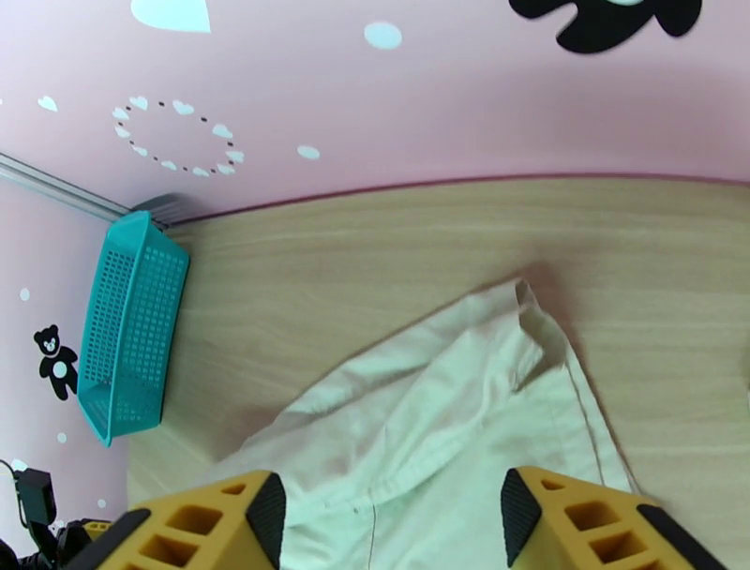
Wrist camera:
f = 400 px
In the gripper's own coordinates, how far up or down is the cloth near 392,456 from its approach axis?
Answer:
down 13.2cm
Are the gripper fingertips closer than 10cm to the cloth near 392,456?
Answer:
no
